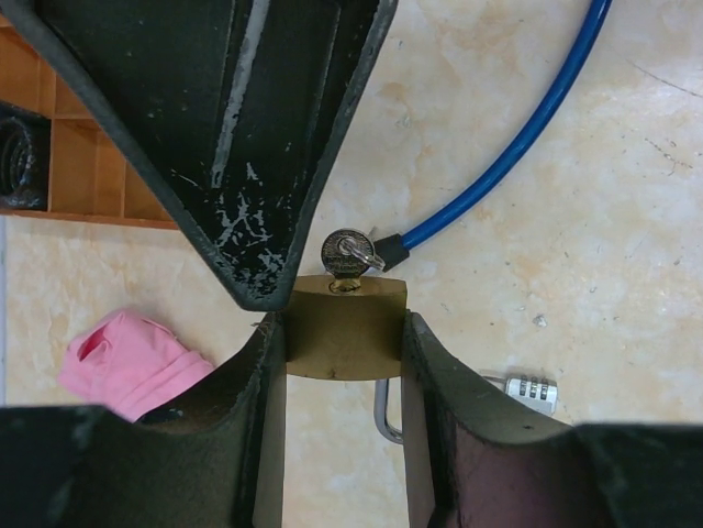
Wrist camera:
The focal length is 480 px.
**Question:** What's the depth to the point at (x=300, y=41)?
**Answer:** roughly 0.096 m

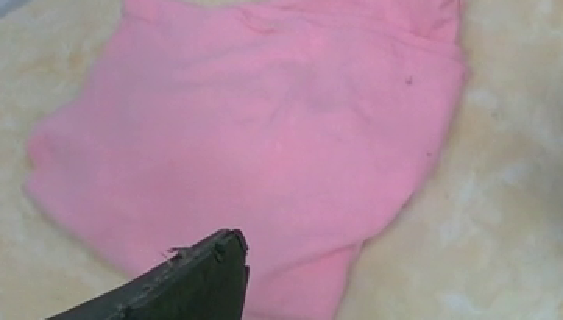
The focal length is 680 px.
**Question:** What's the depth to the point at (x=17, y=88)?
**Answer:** roughly 0.570 m

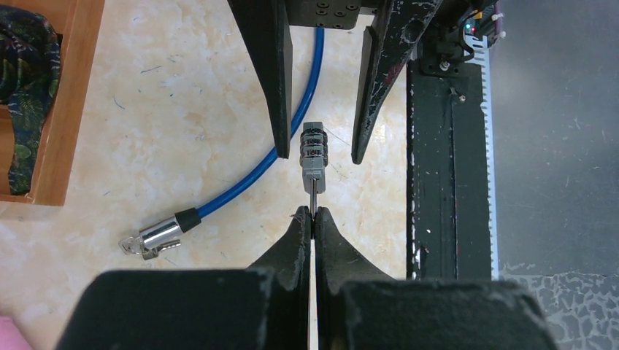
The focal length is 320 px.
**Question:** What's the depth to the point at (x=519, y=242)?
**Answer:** roughly 0.442 m

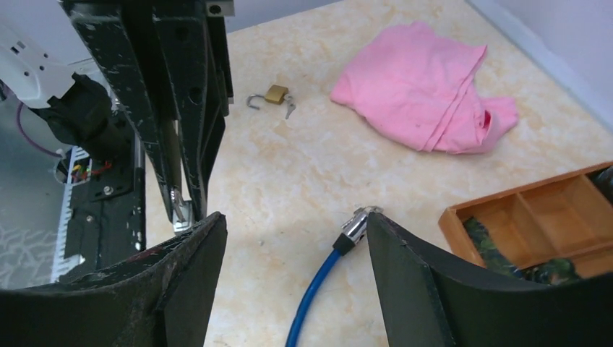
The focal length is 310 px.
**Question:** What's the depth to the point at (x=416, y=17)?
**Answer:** roughly 0.657 m

